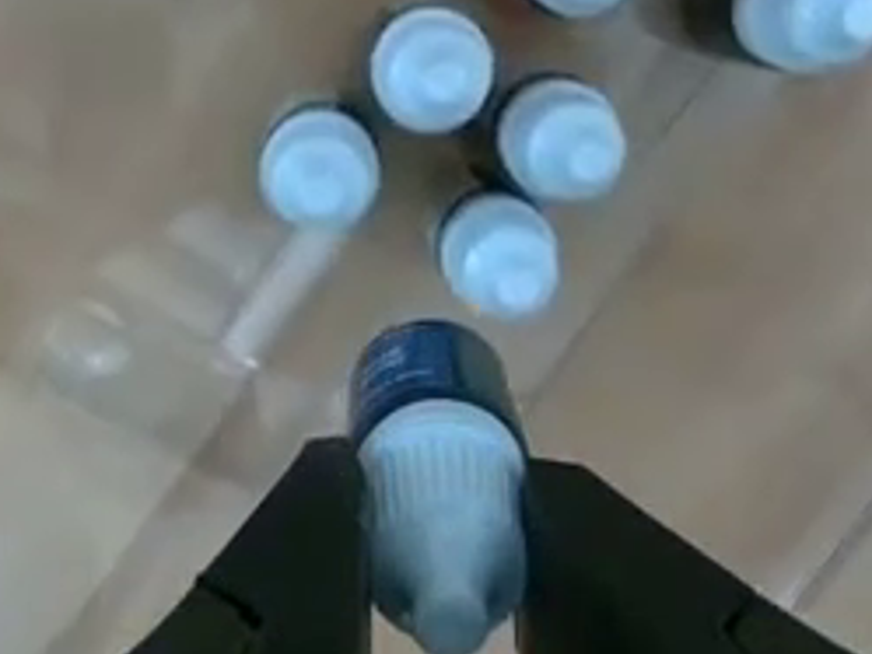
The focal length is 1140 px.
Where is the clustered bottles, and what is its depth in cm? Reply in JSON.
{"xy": [428, 68], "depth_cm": 16.0}
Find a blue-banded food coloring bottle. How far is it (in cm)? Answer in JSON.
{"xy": [443, 494], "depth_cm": 9.7}
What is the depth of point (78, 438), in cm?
21.8
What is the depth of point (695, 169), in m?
0.205
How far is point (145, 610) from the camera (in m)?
0.230
